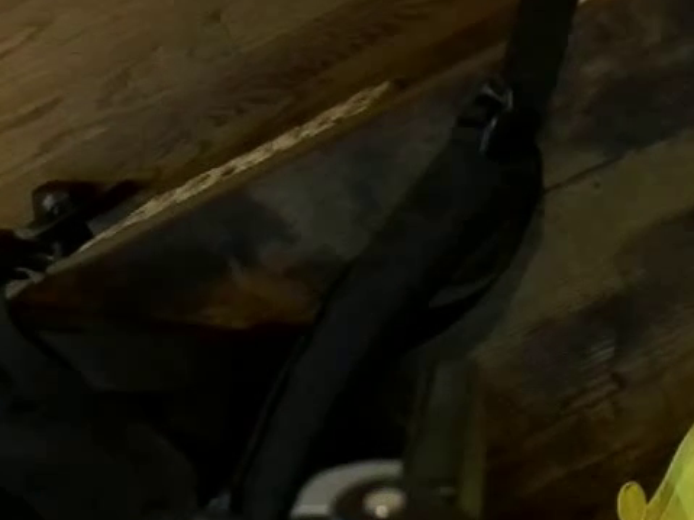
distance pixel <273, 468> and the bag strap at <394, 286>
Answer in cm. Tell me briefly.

Approximately 6.9 centimeters.

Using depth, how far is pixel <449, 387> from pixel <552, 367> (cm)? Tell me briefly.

Estimated: 26.3 centimeters.

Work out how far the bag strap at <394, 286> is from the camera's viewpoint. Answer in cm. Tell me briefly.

34.3 centimeters or so.

